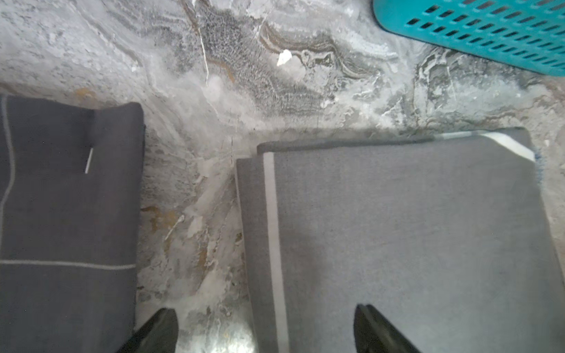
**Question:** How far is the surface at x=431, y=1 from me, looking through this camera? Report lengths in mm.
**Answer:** 139 millimeters

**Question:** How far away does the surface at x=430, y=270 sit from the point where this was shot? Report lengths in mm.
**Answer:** 138 millimeters

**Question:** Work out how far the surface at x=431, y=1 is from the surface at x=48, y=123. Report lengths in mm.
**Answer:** 204 millimeters

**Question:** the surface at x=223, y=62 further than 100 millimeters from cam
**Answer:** yep

